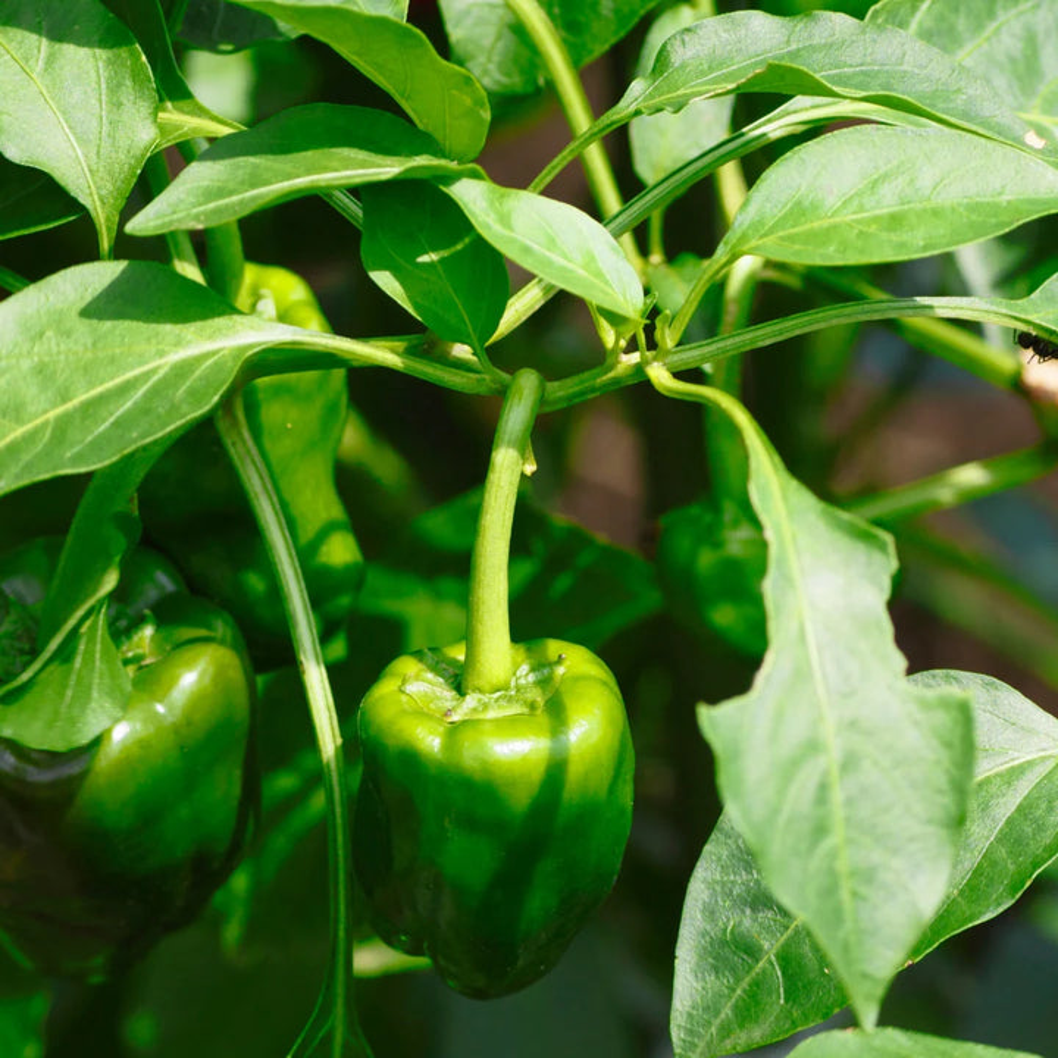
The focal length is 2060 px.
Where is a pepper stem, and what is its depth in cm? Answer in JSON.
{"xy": [495, 541], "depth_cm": 37.2}
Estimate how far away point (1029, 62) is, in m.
0.450
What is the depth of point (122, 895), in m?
0.430
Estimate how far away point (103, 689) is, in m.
0.379
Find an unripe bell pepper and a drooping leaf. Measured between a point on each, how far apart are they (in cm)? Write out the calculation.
Unripe bell pepper: pixel (299, 475), depth ~ 46.6 cm
Drooping leaf: pixel (841, 739), depth ~ 32.1 cm
Offset in the image plane ~ 11.0 cm
Depth offset = 46.6 - 32.1 = 14.5 cm
Distance = sqrt(offset in the image plane**2 + depth offset**2) = sqrt(11.0**2 + 14.5**2) = 18.2 cm
